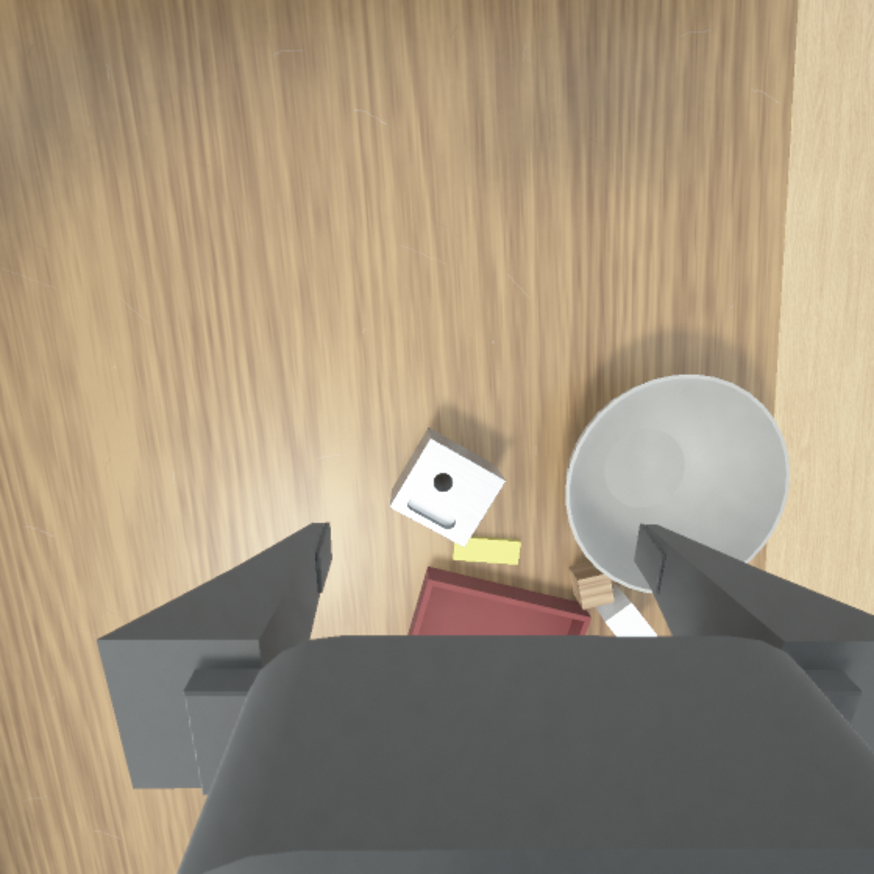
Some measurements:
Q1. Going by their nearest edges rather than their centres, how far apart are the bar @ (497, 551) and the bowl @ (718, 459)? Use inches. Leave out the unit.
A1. 2.4

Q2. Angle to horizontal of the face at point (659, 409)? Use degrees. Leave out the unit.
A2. 39

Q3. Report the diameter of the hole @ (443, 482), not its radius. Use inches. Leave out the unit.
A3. 0.7

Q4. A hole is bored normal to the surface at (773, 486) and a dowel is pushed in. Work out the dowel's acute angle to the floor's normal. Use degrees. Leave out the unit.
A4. 74

